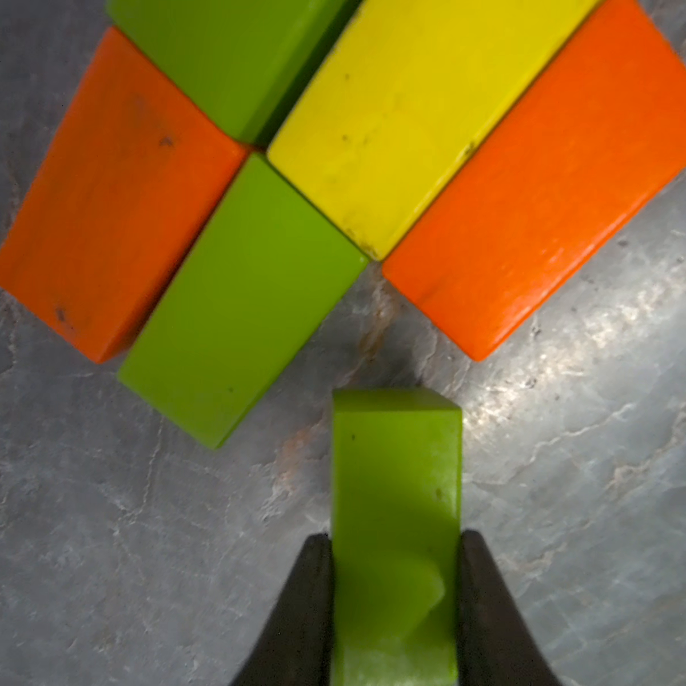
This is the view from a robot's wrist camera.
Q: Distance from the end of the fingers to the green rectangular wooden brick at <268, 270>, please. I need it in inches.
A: ~2.7 inches.
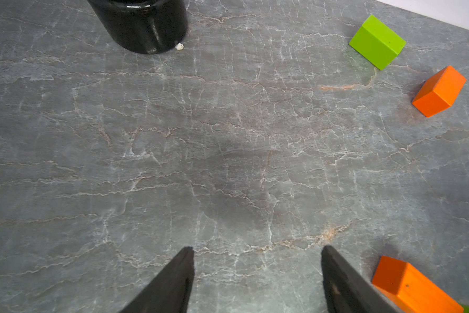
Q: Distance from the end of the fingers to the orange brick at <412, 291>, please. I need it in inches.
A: ~6.1 inches.
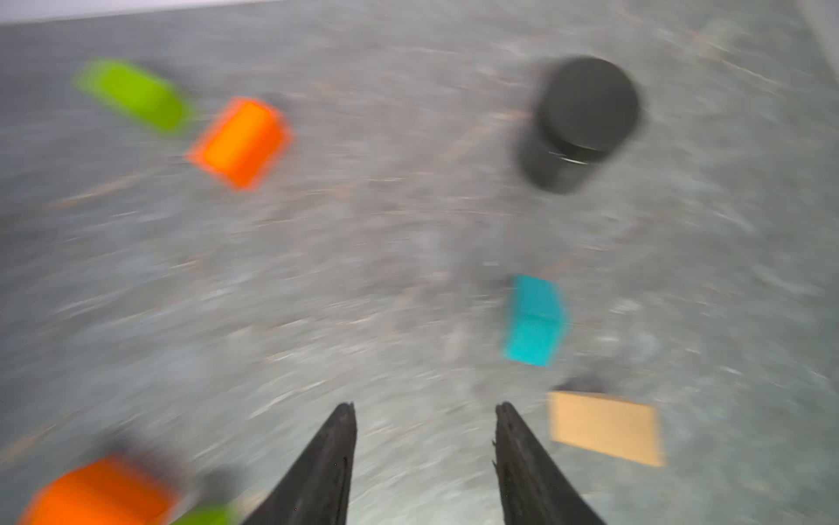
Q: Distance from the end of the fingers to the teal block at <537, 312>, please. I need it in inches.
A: ~4.9 inches.
